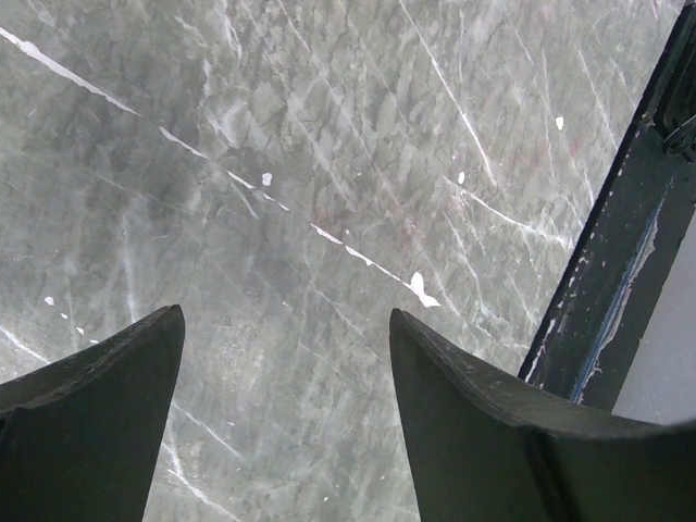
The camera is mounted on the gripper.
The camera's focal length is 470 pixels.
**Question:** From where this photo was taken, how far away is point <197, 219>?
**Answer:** 9.7 inches

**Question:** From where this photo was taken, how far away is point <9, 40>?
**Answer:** 7.7 inches

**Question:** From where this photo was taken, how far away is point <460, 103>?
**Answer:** 12.9 inches

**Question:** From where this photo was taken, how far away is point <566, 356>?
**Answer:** 16.1 inches

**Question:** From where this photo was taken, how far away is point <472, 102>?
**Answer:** 13.1 inches

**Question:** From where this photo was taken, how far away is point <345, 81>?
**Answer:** 11.1 inches

